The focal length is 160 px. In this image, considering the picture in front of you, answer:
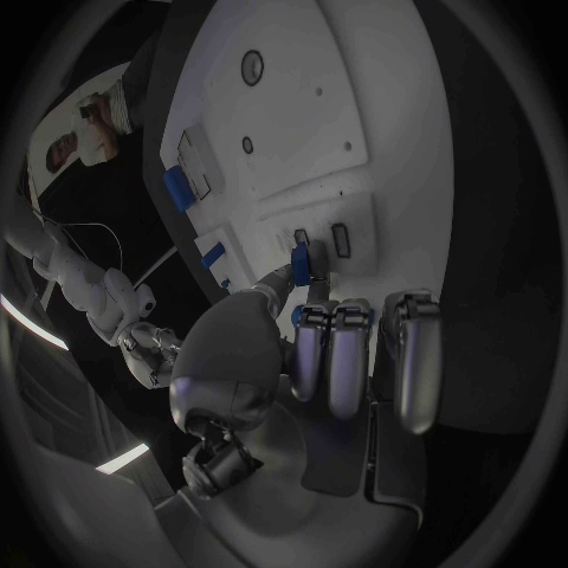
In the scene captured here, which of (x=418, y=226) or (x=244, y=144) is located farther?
(x=244, y=144)

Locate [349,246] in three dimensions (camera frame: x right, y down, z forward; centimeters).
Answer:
(4.7, -2.3, 11.4)

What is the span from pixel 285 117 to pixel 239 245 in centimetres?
15.5

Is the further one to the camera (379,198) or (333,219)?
(333,219)

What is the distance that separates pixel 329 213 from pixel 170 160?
287 mm

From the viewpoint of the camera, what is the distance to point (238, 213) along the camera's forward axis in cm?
18.4

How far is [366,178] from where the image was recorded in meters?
0.088

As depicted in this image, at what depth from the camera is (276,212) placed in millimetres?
146

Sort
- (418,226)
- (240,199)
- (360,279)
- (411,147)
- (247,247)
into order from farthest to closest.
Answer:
1. (247,247)
2. (240,199)
3. (360,279)
4. (418,226)
5. (411,147)

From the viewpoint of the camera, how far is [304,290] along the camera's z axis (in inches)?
7.51

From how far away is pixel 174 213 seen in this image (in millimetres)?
356

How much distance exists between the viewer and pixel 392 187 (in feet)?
0.267

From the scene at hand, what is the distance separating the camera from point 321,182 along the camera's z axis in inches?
4.27

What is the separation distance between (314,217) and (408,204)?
6.9cm

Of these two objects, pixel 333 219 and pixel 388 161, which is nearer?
pixel 388 161

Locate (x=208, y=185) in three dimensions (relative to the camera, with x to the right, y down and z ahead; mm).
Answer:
(-86, -88, 153)

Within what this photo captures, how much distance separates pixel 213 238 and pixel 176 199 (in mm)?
79

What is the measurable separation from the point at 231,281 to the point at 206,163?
0.539ft

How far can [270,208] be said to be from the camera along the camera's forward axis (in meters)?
0.151

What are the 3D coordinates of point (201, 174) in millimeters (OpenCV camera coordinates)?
(-97, -100, 152)

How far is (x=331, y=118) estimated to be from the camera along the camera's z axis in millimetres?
73

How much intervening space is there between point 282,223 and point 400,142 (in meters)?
0.106

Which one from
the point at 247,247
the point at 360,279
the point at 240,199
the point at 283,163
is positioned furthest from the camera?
the point at 247,247
